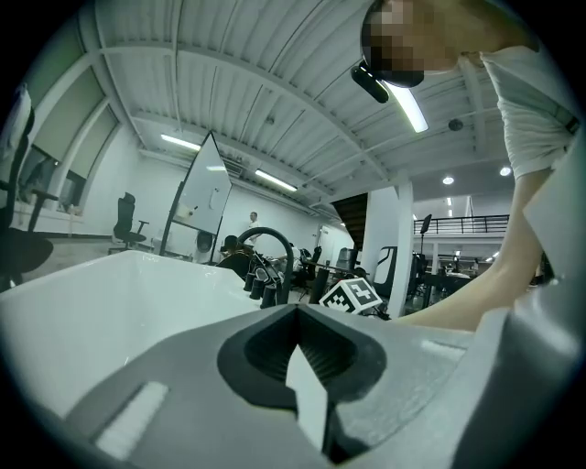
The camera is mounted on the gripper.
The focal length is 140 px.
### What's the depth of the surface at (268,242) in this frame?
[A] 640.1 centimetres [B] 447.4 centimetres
B

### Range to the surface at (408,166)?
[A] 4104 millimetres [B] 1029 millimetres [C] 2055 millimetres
C

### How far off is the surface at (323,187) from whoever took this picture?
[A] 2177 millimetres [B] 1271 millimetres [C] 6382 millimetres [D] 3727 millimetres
D

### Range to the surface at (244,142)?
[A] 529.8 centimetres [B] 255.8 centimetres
B

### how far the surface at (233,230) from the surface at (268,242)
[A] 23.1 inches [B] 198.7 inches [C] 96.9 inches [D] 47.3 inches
D

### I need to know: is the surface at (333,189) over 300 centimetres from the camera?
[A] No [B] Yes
B

